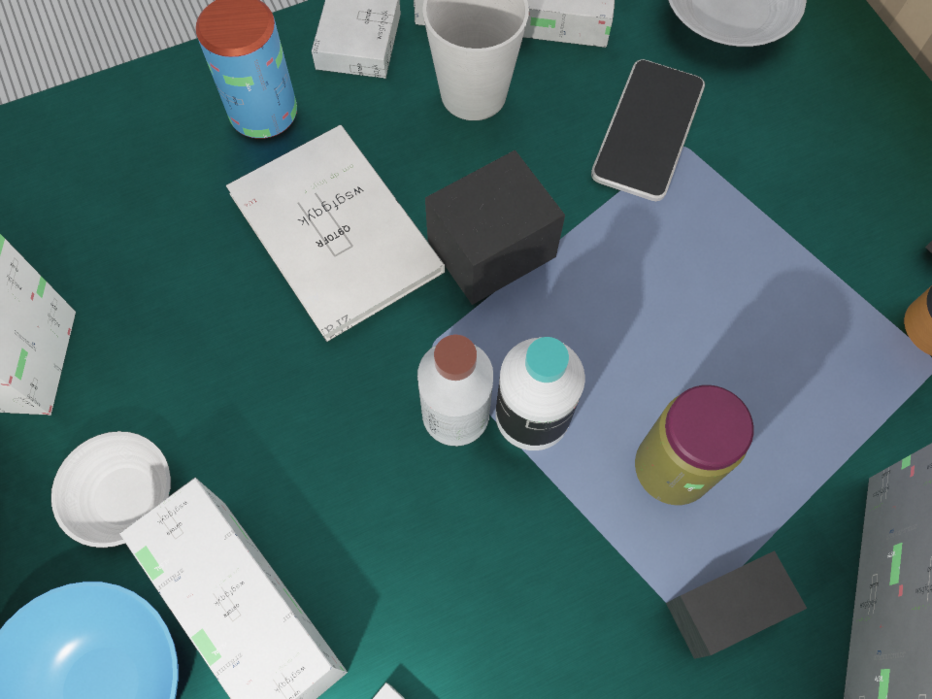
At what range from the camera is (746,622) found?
0.63 meters

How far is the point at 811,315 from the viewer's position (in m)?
0.78

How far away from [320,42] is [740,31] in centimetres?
42.0

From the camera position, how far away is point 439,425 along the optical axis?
68.5 centimetres

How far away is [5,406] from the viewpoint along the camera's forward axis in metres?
0.72

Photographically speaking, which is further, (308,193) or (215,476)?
(308,193)

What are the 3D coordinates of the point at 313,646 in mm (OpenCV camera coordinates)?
(-102, 197, 584)

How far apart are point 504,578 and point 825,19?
25.73 inches

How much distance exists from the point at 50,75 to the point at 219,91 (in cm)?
118.6

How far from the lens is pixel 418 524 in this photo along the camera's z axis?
702mm

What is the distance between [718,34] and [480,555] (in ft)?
1.87

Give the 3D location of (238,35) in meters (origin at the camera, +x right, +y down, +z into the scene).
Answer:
(-0.190, -0.262, 0.733)

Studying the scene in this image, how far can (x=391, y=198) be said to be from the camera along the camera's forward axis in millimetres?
799

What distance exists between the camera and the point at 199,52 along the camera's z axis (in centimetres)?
87.8

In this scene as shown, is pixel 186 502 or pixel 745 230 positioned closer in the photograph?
pixel 186 502

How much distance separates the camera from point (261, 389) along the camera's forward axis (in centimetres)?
74.4

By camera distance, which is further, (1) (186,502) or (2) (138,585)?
(2) (138,585)
